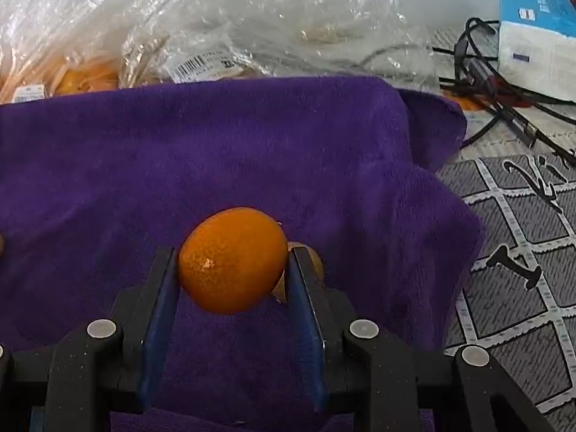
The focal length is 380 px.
- the orange at 230,262_width: 3.4 centimeters
- 3D distance between the orange at 230,262 and the purple towel at 83,182: 17.8 centimeters
- larger camera distance the purple towel at 83,182 or the orange at 230,262: the purple towel
